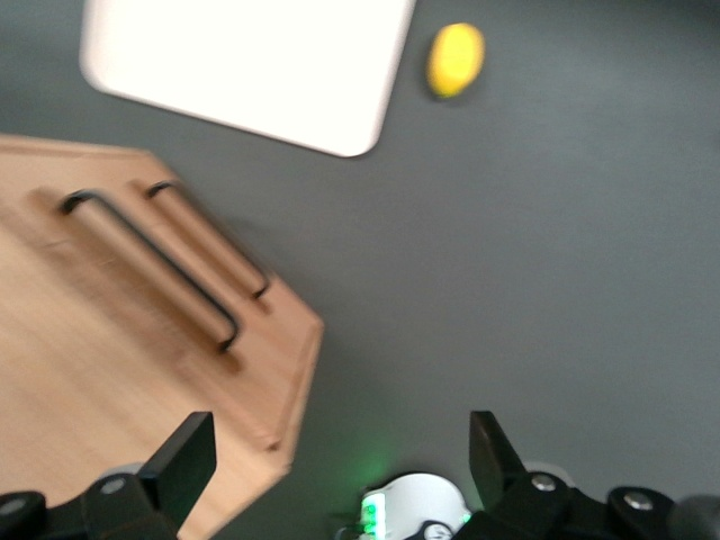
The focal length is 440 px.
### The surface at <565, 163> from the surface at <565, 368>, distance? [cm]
Looks like 31.0 centimeters.

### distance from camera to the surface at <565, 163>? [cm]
Depth: 59.0 centimeters.

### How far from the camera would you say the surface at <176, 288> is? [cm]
Close to 36.7 centimeters.

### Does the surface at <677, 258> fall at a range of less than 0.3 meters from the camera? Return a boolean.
False

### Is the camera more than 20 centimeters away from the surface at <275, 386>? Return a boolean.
True

